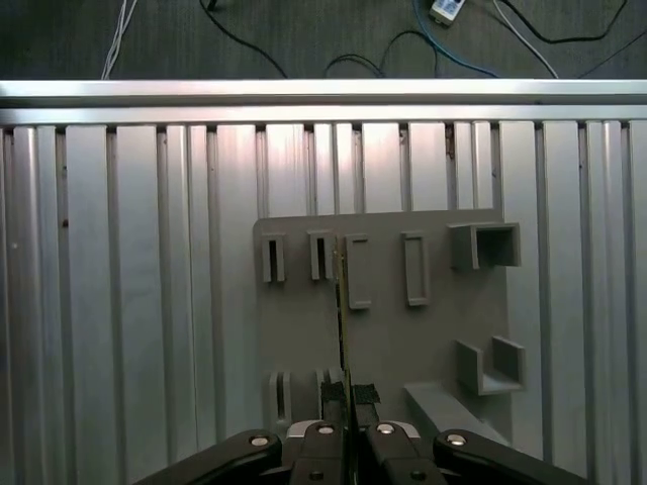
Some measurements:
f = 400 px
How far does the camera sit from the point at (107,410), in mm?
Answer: 318 mm.
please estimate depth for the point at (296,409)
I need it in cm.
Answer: 32 cm.
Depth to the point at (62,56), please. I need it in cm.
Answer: 113 cm.
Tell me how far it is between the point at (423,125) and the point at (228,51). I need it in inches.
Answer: 39 in.
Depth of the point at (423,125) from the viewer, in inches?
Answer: 13 in.
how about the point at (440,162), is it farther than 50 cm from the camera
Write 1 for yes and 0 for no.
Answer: 0
